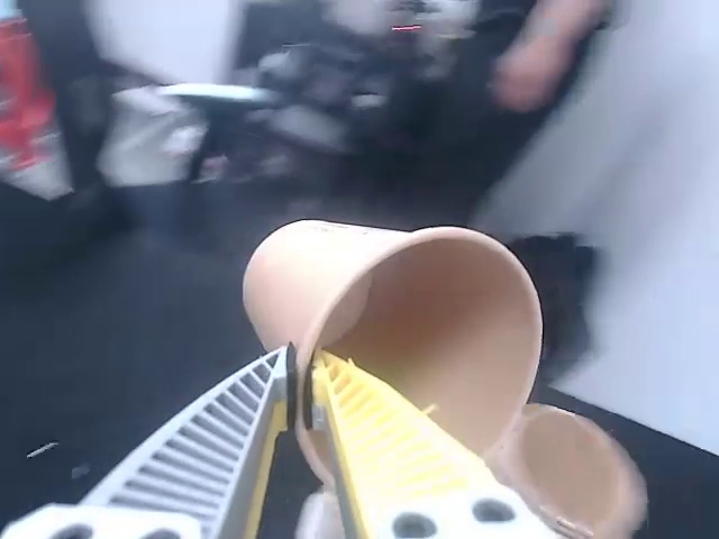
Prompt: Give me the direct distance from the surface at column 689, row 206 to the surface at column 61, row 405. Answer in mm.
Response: approx. 672 millimetres

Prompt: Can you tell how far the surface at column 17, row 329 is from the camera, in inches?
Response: approx. 17.4 inches

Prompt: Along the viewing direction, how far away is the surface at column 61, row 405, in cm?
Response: approx. 40.3 centimetres

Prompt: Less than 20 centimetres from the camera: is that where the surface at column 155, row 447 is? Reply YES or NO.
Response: YES

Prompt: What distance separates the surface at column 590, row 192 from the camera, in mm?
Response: approx. 672 millimetres

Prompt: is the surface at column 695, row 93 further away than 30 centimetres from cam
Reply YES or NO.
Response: YES

